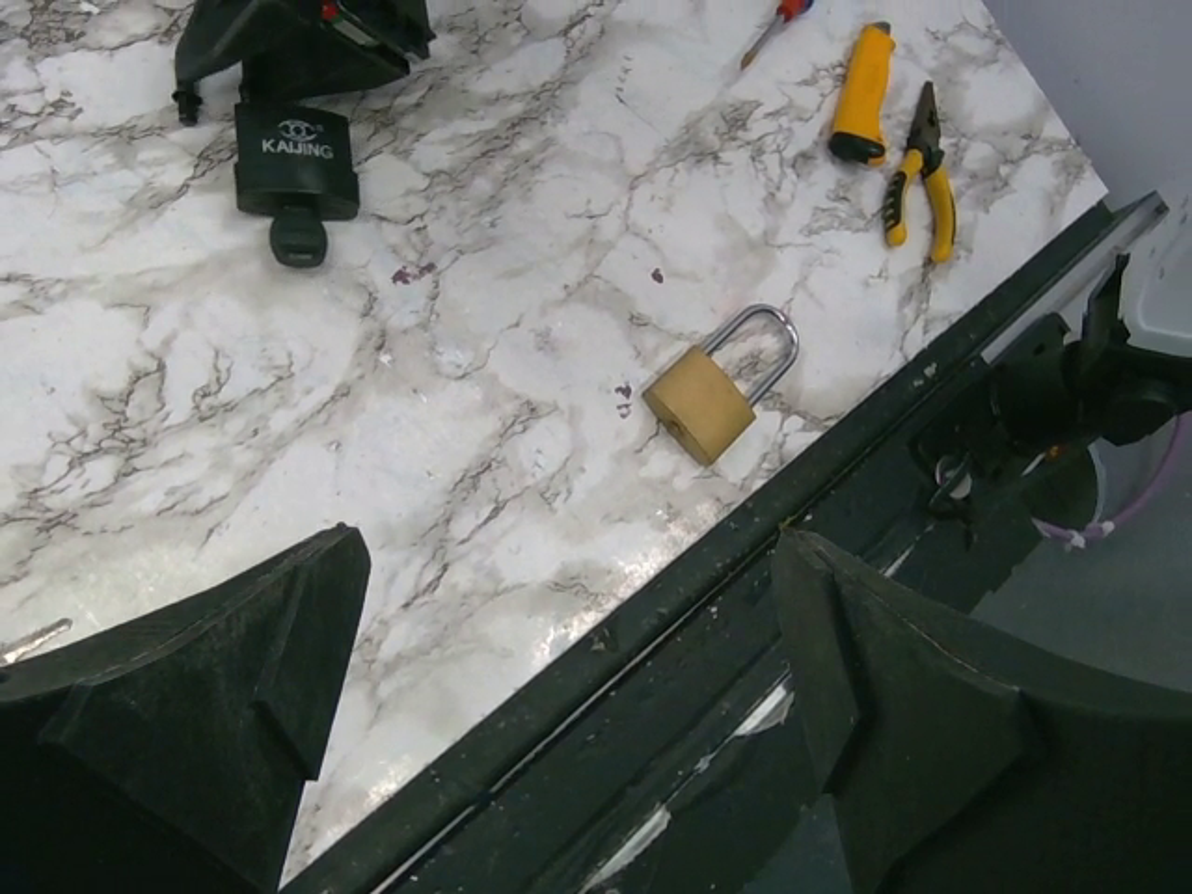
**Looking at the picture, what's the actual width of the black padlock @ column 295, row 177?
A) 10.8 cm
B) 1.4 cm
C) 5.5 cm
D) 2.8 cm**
C

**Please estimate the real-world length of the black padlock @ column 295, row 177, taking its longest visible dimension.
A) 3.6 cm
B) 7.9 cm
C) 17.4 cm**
B

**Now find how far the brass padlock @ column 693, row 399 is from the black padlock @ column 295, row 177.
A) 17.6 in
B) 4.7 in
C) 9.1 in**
C

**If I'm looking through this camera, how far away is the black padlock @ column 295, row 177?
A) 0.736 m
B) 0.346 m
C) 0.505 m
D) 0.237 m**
B

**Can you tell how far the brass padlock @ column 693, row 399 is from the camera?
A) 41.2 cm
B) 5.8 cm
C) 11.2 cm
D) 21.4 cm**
A

